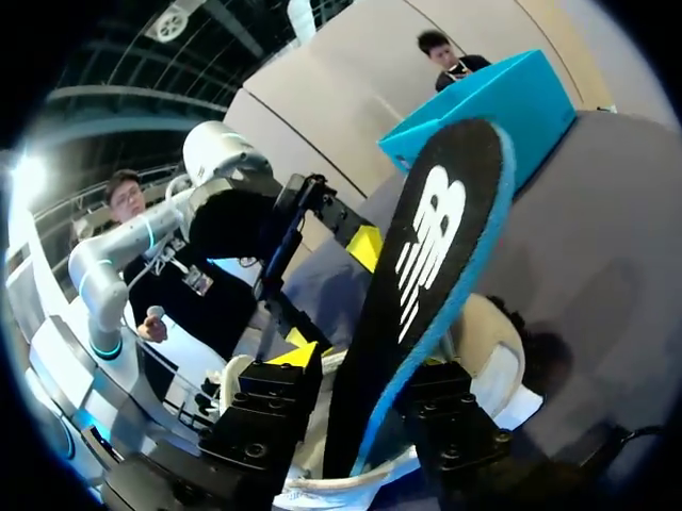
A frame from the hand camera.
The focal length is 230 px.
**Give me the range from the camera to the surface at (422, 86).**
123.0 cm

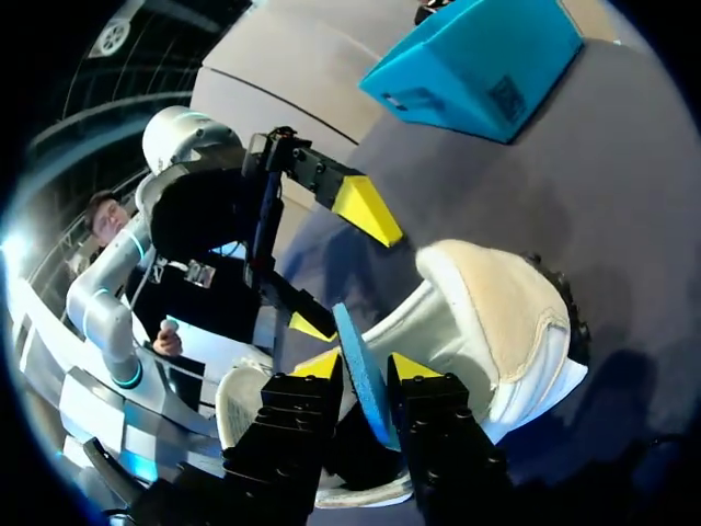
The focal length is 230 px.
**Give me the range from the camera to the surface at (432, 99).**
23.3 cm

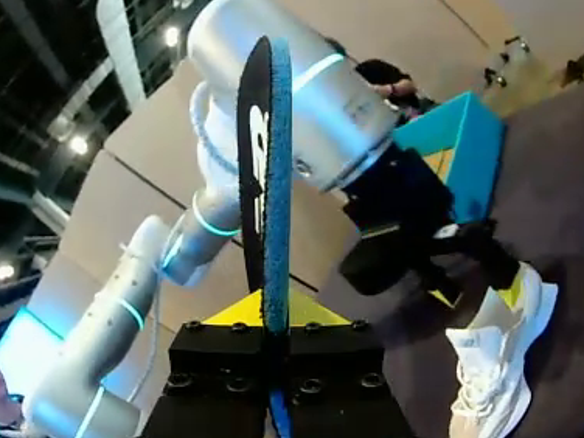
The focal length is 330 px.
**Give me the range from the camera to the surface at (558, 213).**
42.8 cm

